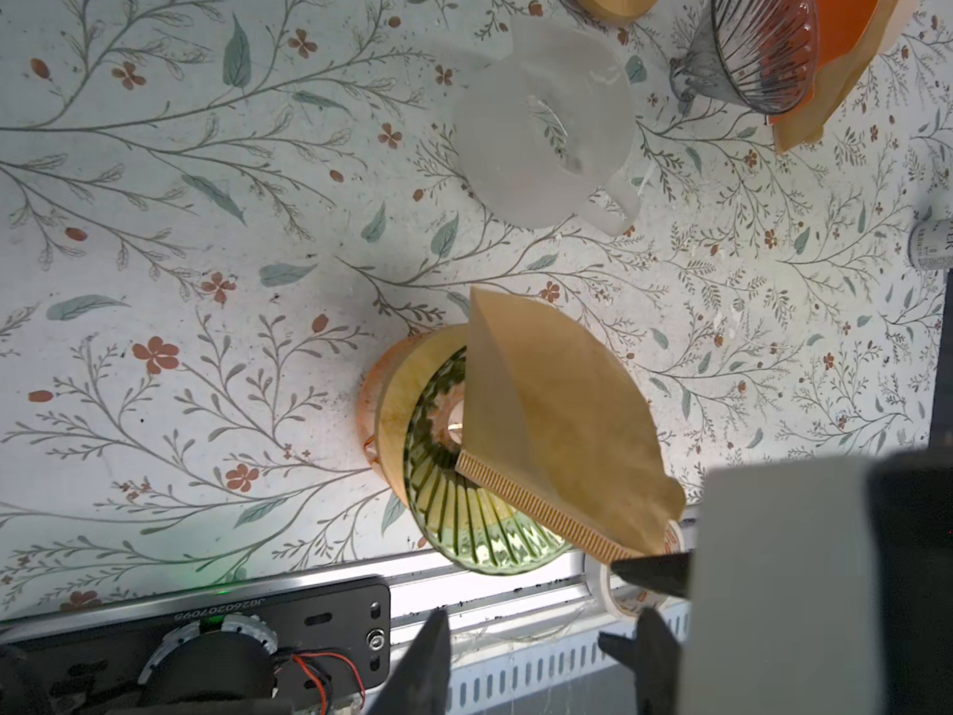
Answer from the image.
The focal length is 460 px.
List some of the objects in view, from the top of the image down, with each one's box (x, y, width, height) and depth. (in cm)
roll of tape: [376, 325, 91, 182], 21.2 cm
roll of tape: [355, 334, 72, 145], 29.5 cm

